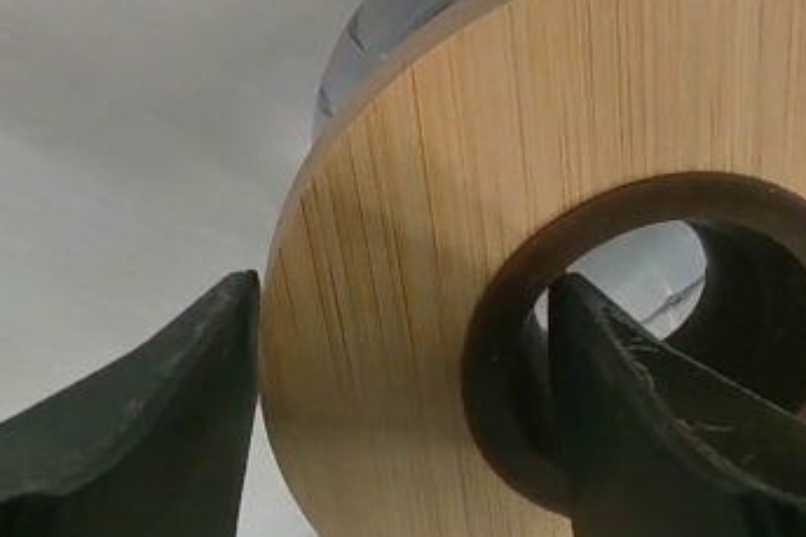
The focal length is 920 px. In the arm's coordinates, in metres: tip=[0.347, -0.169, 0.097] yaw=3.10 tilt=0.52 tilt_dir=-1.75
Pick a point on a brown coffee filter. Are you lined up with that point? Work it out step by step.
Brown coffee filter: pixel (608, 69)
Going straight down, the gripper lands at: (404, 289)
Gap right in the image ≈ 0.024 m
Gap up in the image ≈ 0.041 m
Image right, in the arm's axes = (cos(yaw), sin(yaw)) = (cos(3.10), sin(3.10)) = (-0.999, 0.042)
Image up, in the arm's axes = (-sin(yaw), cos(yaw)) = (-0.042, -0.999)
Move = gap right * image right + gap up * image up = 0.024 * (-0.999, 0.042) + 0.041 * (-0.042, -0.999) = (-0.026, -0.040) m
Target = tip + move = (0.347, -0.169) + (-0.026, -0.040) = (0.321, -0.209) m
Length of the move = sqrt((-0.026)^2 + (-0.040)^2) = 0.048 m
Lined up (within 0.02 m)? 0.048 >= 0.02, so no
